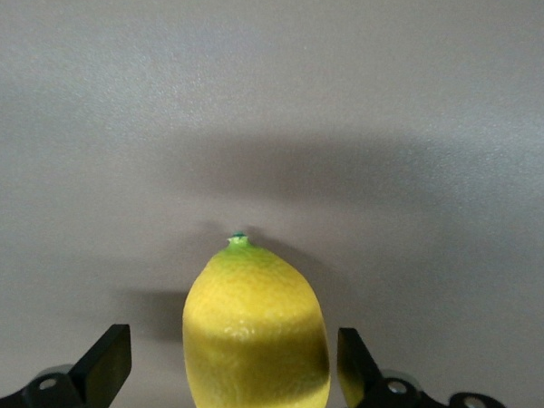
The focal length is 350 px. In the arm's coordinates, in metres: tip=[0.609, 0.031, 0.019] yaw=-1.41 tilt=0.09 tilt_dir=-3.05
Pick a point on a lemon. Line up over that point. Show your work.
Lemon: at (256, 333)
Going straight down, the gripper lands at: (234, 344)
Offset right in the picture ~ 0.011 m
Offset up in the picture ~ 0.024 m
Picture right, in the arm's axes = (cos(yaw), sin(yaw)) = (cos(-1.41), sin(-1.41)) = (0.160, -0.987)
Picture up, in the arm's axes = (-sin(yaw), cos(yaw)) = (0.987, 0.160)
Move = offset right * picture right + offset up * picture up = 0.011 * (0.160, -0.987) + 0.024 * (0.987, 0.160) = (0.025, -0.007) m
Target = tip + move = (0.609, 0.031) + (0.025, -0.007) = (0.634, 0.024) m
Distance to move = sqrt(0.025**2 + (-0.007)**2) = 0.026 m
Lined up before the move (within 0.02 m)? 0.026 >= 0.02, so no
